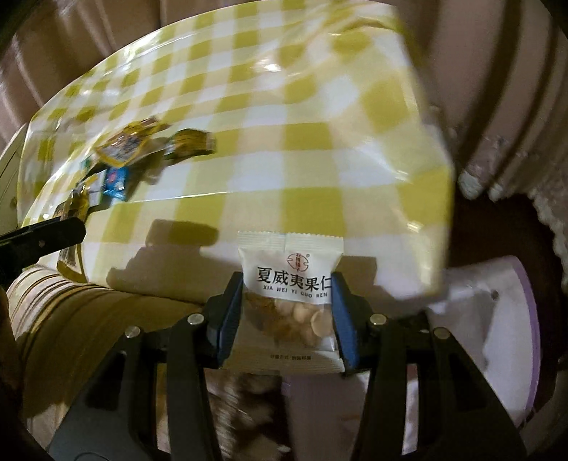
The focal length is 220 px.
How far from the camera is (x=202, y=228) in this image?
19.9 cm

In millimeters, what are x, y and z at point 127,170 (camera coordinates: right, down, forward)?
(-204, -76, 229)

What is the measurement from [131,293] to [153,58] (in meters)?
0.577

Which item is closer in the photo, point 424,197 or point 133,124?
point 424,197

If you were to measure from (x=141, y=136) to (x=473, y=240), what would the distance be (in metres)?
1.225

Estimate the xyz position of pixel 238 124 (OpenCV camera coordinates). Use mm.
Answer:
(-63, -142, 272)

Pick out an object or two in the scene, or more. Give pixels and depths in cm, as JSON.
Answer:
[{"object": "white nut packet", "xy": [290, 263], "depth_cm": 10.9}]

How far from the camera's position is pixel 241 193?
213 mm

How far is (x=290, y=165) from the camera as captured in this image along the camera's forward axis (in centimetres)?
22.4

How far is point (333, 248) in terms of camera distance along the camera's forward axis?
111 mm

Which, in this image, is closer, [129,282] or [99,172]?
[129,282]

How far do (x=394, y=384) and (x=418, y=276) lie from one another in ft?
0.447

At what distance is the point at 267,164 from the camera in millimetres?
228

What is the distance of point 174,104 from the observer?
13.48 inches

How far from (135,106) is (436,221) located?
59.4cm

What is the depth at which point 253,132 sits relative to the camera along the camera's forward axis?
0.259m

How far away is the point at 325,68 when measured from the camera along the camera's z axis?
247mm

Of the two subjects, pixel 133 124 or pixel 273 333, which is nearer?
pixel 273 333
